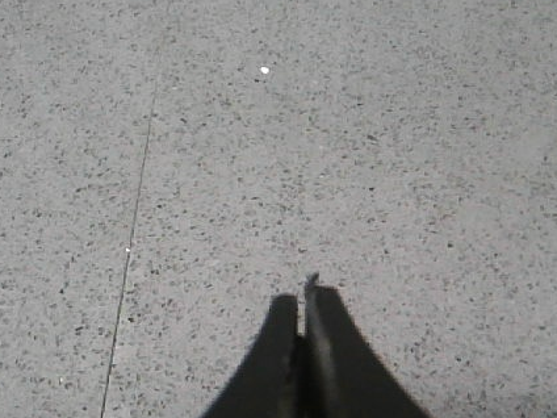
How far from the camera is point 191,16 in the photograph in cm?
41.1

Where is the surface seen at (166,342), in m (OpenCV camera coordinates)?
(-0.049, 0.058, 0.293)

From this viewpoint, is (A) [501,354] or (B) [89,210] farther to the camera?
(B) [89,210]

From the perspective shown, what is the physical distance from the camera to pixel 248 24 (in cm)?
40.3

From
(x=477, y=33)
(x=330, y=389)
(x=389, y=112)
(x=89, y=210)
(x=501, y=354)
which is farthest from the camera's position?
(x=477, y=33)

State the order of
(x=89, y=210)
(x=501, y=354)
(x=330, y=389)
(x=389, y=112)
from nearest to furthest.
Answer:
(x=330, y=389)
(x=501, y=354)
(x=89, y=210)
(x=389, y=112)

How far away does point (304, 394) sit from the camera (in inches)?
3.79

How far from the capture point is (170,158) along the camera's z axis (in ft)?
1.14

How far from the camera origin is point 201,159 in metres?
0.35

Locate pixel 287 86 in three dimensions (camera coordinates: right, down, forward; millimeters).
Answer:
(5, -71, 372)

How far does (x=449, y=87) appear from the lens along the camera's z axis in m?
0.36

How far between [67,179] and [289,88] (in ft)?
0.43

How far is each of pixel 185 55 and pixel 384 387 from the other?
33.7 cm

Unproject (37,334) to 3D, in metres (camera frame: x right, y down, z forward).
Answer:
(-0.108, 0.056, 0.300)

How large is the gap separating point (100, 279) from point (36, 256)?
1.43 inches

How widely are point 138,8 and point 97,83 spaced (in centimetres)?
6.9

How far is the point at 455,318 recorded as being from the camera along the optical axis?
0.29m

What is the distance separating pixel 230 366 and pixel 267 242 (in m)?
0.06

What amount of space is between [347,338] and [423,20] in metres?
0.34

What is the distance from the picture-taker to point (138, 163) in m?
0.35

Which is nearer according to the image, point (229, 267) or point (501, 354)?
point (501, 354)

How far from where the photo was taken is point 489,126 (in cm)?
34.6

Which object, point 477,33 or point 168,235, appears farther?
point 477,33
